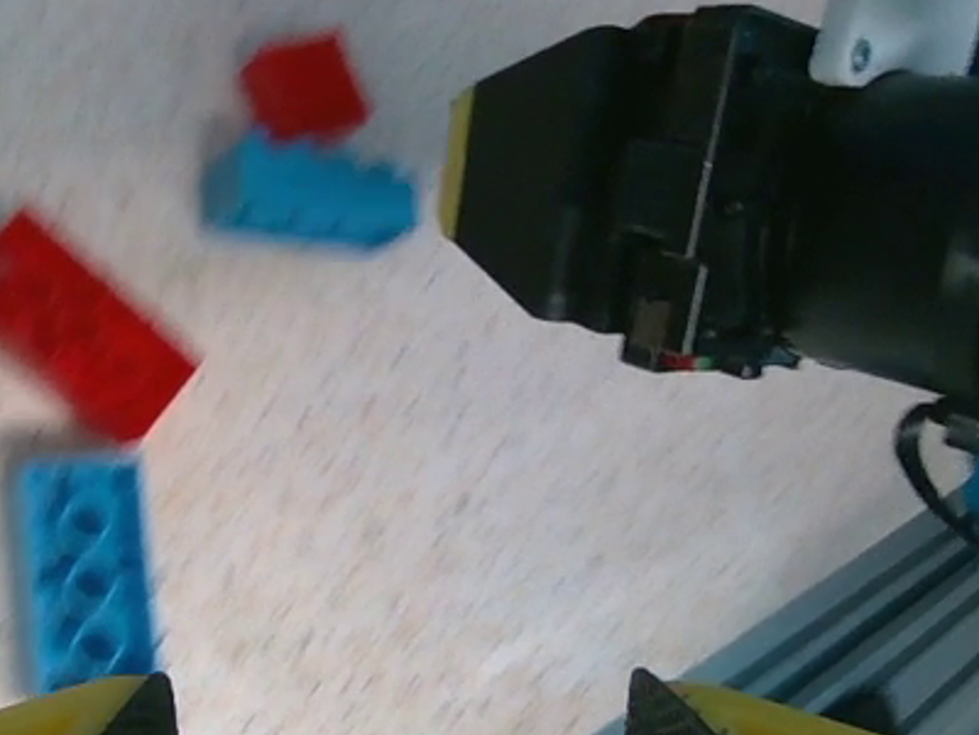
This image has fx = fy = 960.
Query: Would it be false to say the flat red brick at <67, 322> is to the right of the small red square at <304, 84> from the camera's view?
Result: yes
Query: If you swept your gaze across the photo from one side edge to the other, which edge, right or left, should you start from to reach the long blue brick at <309, 192> as early as possible?
Result: left
Query: If the small red square at <304, 84> tows the flat red brick at <67, 322> behind it, which way is the pair heading in the image, right or left?
Result: right
